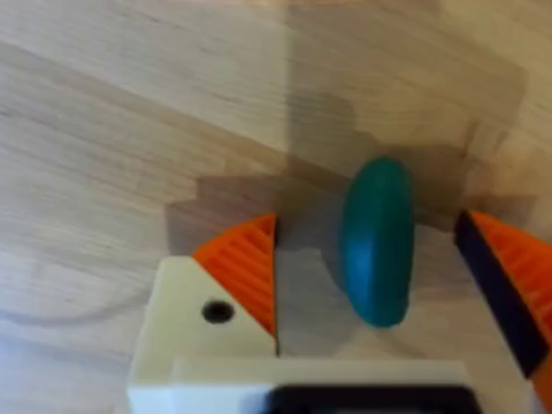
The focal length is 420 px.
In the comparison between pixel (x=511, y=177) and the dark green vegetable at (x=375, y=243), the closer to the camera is the dark green vegetable at (x=375, y=243).
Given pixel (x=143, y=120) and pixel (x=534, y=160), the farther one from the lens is pixel (x=534, y=160).
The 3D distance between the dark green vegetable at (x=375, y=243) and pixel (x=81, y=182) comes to 124 mm.
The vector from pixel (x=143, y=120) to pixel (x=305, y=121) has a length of 65 mm.
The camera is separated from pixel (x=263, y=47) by 157 mm.
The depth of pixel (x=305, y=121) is 173 mm.
